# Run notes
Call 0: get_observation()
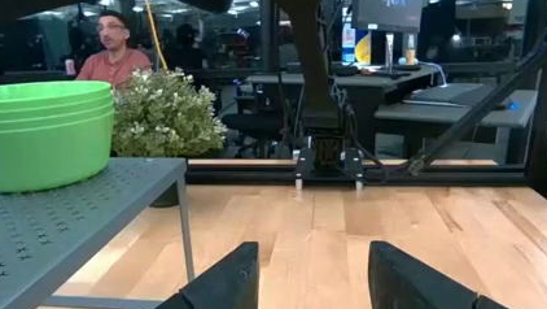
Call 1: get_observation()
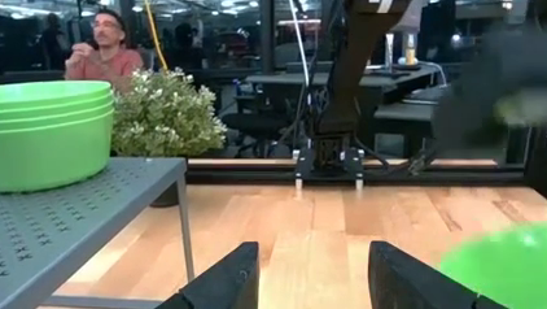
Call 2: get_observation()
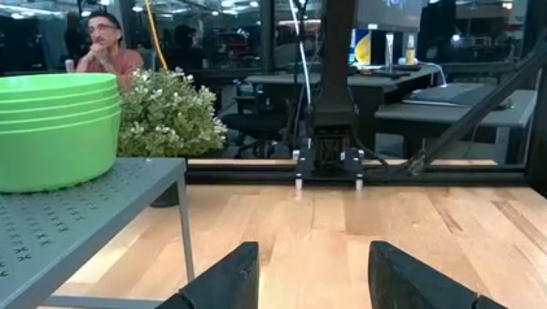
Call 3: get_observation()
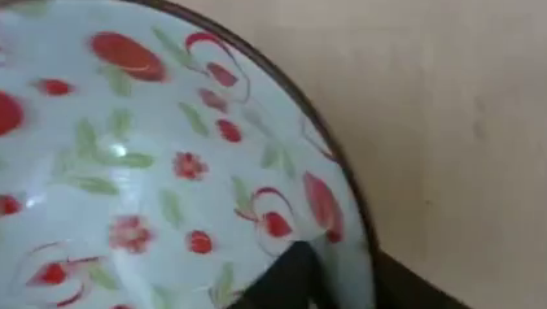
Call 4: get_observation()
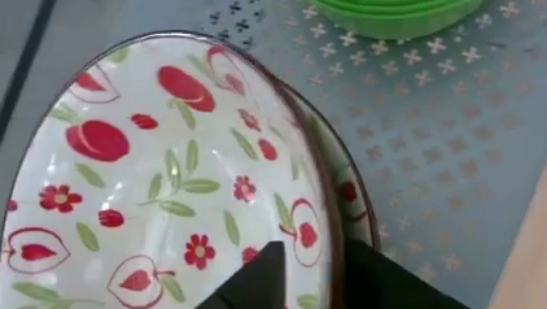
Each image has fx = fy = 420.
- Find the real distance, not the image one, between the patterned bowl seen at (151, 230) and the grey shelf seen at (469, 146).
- 13.5 cm
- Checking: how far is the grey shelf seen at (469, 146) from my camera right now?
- 17.8 cm
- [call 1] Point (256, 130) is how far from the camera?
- 171.9 cm
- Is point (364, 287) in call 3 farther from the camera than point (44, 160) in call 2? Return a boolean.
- False
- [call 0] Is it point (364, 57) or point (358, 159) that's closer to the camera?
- Point (358, 159)
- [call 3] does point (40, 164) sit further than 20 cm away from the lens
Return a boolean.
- False
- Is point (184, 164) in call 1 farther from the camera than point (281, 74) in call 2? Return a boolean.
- False
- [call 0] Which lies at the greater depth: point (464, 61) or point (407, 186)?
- Point (464, 61)
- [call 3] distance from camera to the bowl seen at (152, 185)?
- 11.0 cm
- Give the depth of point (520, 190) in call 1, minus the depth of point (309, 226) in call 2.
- 11.1 cm
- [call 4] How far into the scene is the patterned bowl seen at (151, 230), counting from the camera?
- 15.5 cm
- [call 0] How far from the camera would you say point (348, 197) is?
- 70.3 cm
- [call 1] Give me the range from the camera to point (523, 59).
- 16.4 cm
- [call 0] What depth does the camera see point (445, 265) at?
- 47.3 cm
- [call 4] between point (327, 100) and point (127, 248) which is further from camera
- Point (327, 100)
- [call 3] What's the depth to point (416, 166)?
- 12.0 cm
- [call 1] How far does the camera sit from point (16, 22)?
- 315.6 cm
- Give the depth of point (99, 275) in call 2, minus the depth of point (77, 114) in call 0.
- 18.9 cm
